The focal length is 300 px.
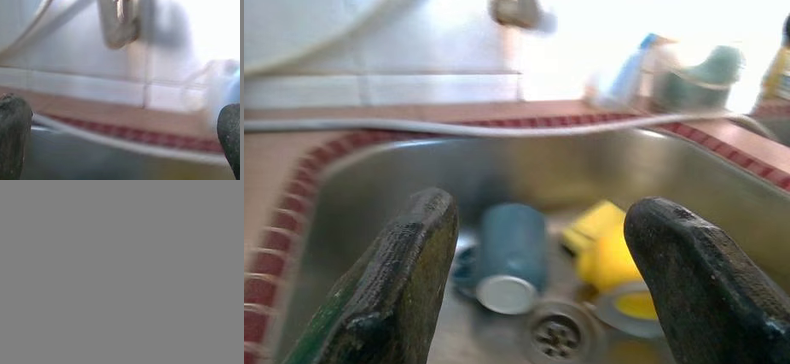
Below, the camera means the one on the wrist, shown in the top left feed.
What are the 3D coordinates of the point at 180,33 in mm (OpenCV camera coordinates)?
(73, -69, 367)

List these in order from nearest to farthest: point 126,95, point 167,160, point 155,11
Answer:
point 167,160, point 155,11, point 126,95

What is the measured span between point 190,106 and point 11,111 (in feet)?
1.08

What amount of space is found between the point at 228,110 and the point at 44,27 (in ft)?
1.18

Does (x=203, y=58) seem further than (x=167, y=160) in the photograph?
Yes

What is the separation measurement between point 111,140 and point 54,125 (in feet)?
0.25

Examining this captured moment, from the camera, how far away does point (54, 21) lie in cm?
40.8

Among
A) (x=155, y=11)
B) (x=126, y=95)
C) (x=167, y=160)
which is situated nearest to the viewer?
(x=167, y=160)

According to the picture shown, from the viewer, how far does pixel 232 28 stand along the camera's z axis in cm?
34.7

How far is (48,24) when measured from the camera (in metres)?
0.41

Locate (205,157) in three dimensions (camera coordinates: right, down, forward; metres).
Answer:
(0.086, 0.069, 0.304)

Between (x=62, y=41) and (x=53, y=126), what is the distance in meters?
0.13

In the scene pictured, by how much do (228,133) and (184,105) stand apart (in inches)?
11.76

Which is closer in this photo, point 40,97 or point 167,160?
point 167,160

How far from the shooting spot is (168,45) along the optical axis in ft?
1.23

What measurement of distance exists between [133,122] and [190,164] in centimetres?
9.1

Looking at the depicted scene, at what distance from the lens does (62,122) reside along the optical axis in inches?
14.47

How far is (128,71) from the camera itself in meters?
0.40

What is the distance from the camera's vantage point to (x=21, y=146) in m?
0.09

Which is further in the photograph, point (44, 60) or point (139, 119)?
point (44, 60)

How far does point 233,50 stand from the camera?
1.164ft

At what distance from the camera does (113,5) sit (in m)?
0.31

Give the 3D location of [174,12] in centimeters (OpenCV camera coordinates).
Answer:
(6.5, -9.3, 36.1)
